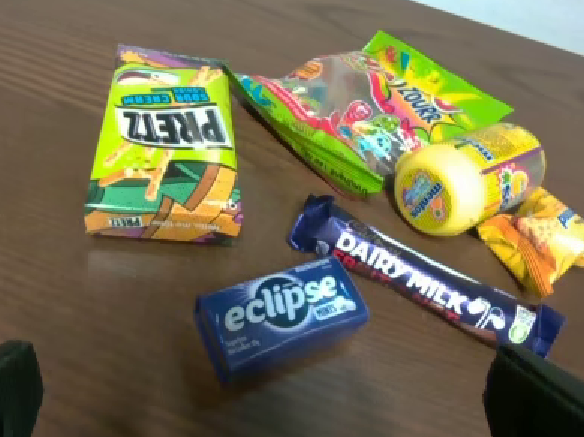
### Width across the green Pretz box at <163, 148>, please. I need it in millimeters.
Approximately 74 mm.

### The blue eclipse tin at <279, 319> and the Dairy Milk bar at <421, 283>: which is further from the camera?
It's the Dairy Milk bar.

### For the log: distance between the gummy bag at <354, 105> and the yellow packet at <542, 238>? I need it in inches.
It's about 5.7 in.

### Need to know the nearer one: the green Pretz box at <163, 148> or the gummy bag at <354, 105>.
The green Pretz box.

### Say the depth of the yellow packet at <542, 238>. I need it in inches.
Somewhere near 10.9 in.

